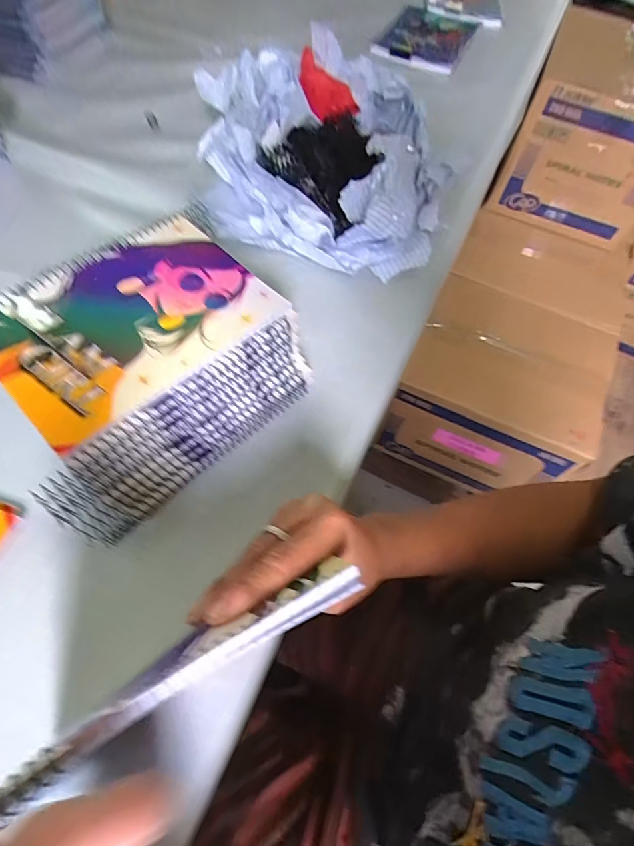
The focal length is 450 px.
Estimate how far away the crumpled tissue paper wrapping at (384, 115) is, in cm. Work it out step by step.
Edge pixels: (321, 24), (321, 266)
Physical span ≈ 28.6 cm
Span in the image = 266 - 24 = 242 px
Depth = focal length · physical span / span in the image = 450 · 28.6 / 242 = 53.2 cm
